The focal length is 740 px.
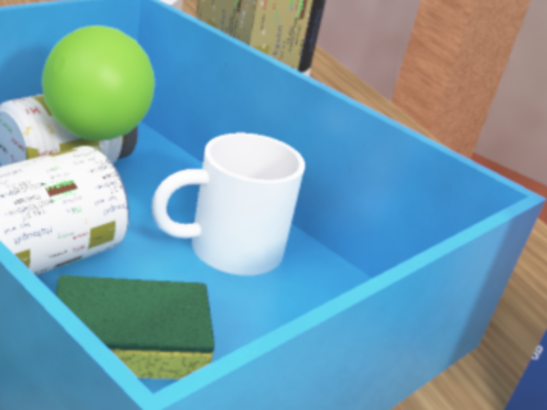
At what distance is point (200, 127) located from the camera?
65.4 cm

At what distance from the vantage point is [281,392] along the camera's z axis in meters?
0.326

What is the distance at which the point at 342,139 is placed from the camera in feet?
1.793

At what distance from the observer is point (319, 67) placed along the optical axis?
93.1 cm

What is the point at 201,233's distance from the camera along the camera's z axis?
20.98 inches

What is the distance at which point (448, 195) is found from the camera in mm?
497

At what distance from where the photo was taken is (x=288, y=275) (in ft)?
1.787

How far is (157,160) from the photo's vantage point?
2.146ft

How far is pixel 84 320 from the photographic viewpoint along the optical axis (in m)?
0.419
